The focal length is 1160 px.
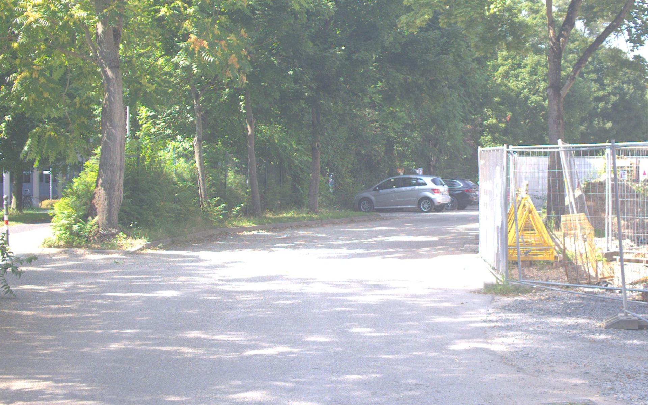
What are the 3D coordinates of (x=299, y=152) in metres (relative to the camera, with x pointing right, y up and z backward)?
(-0.84, 1.70, -43.41)

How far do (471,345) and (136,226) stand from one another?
1365 cm

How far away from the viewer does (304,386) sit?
8.91 metres

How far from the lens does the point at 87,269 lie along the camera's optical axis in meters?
19.0

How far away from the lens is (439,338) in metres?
11.7

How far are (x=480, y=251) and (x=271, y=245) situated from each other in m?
4.59

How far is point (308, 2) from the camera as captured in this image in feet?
87.7

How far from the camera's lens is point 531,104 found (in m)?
70.7

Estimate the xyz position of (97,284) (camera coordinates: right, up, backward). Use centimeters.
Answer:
(-324, -124, -1668)

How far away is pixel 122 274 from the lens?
59.7 ft

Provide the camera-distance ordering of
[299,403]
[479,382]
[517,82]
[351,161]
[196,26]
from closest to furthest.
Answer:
1. [299,403]
2. [479,382]
3. [196,26]
4. [351,161]
5. [517,82]

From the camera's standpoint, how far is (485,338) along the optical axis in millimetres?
11586

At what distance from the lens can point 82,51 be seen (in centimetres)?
2449

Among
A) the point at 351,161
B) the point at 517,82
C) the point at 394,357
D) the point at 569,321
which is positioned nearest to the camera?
the point at 394,357

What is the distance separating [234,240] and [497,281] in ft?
30.8

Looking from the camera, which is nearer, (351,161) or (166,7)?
(166,7)

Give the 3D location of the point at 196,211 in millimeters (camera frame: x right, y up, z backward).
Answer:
(-3040, -315, -28043)

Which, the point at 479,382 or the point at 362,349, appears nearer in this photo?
the point at 479,382

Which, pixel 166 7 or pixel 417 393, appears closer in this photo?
pixel 417 393

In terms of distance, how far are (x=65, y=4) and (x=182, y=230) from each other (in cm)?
560

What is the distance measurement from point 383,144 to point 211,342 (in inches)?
1664

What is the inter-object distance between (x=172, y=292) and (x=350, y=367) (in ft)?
20.4

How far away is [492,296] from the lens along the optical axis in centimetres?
1546
